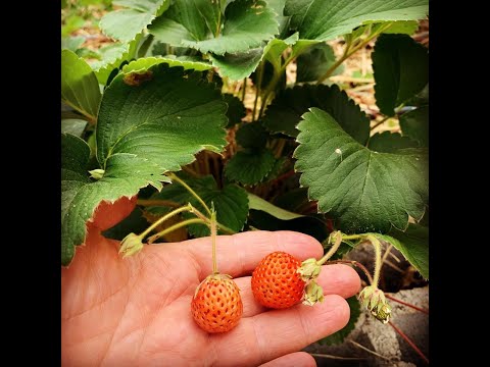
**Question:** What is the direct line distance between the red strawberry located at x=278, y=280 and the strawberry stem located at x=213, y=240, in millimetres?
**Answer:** about 33 mm

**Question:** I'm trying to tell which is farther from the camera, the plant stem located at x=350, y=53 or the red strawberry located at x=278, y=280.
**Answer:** the plant stem

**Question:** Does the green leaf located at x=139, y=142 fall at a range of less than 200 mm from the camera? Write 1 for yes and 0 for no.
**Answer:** 0

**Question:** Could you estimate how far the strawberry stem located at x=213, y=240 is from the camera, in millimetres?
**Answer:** about 315 mm

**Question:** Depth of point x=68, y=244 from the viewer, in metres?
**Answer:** about 0.283 m

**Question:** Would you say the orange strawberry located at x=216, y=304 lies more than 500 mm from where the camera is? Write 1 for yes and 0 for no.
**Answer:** 0

